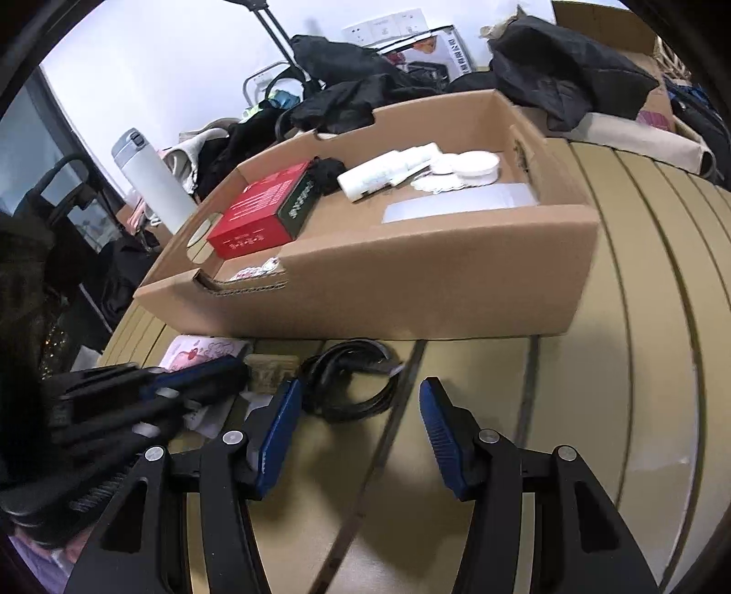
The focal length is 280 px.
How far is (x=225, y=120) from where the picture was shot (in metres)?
0.607

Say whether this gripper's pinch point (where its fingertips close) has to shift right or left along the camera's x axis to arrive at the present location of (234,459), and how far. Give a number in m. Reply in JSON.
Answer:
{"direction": "left", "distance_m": 0.038}

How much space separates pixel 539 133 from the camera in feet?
0.339

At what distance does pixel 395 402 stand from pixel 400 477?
0.122 ft

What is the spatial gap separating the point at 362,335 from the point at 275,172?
0.253 metres

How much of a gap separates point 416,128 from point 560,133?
0.574 ft

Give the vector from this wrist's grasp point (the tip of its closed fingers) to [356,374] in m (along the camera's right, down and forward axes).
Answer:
(-0.003, -0.002, 0.017)

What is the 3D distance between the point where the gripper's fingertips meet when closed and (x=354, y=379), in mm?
17

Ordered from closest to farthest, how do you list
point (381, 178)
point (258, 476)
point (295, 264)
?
1. point (258, 476)
2. point (295, 264)
3. point (381, 178)

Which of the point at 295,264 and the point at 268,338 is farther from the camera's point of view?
the point at 268,338

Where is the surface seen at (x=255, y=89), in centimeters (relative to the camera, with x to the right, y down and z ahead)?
(-40.9, -85.0, 78.0)

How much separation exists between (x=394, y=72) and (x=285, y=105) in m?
0.315

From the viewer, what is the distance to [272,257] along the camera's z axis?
0.810 feet

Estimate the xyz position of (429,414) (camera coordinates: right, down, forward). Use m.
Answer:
(0.027, 0.040, 0.102)

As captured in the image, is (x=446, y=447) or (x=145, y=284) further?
(x=145, y=284)

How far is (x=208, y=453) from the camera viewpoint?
0.066m

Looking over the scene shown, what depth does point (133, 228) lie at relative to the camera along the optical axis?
37.74 inches

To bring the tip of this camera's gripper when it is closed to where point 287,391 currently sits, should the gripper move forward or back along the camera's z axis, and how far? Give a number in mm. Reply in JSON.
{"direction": "back", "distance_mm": 23}

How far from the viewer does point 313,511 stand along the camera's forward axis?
10.8 cm

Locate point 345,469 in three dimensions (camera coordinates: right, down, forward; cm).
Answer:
(-0.7, 7.6, 11.8)

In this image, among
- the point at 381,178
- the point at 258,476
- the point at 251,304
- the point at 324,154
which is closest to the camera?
the point at 258,476

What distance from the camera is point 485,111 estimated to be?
0.188 m

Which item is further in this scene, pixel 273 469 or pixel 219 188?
pixel 219 188

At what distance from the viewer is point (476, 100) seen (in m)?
0.183

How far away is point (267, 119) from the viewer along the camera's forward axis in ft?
1.813

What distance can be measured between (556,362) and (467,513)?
8.0 cm

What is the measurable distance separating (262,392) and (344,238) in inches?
4.18
